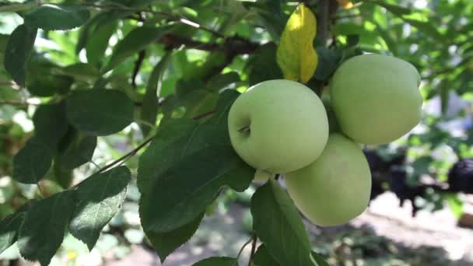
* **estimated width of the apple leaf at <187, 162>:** 70 mm
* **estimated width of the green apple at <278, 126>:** 66 mm
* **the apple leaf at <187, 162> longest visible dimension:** 114 mm
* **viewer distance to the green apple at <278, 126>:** 446 mm
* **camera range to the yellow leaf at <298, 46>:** 498 mm
